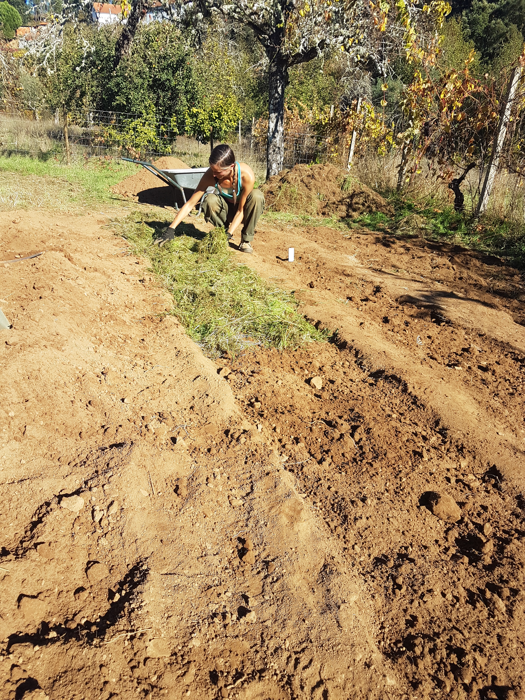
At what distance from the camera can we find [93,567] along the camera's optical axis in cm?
199

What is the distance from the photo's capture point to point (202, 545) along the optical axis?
219 centimetres

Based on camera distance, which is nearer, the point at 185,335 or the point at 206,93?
the point at 185,335

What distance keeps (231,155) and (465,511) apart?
13.3ft

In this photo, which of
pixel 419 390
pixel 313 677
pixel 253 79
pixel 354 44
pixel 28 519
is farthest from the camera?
pixel 253 79

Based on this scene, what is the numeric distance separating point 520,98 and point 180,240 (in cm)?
559

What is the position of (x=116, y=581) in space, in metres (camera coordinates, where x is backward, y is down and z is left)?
(-1.97, 0.98, 0.62)

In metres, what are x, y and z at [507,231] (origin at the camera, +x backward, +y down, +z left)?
(-6.89, -1.75, -3.62)

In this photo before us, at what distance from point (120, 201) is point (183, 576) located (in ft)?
23.0

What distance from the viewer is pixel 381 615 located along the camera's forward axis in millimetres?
1983

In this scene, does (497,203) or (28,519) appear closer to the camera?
(28,519)

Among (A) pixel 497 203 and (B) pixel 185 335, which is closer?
(B) pixel 185 335

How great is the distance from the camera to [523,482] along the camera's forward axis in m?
2.66

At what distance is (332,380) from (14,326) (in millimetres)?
2287

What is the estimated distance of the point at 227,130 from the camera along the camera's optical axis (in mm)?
13047

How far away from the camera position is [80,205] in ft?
23.6

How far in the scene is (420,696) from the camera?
5.63 ft

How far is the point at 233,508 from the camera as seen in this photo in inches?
94.3

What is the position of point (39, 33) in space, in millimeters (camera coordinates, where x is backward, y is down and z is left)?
(-10523, -7126, 5024)

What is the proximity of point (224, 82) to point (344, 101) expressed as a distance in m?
3.92

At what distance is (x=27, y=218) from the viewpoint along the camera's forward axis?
19.4ft

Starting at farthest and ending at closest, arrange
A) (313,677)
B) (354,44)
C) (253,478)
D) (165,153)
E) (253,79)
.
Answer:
(253,79), (165,153), (354,44), (253,478), (313,677)

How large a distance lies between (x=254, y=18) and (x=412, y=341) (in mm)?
8004
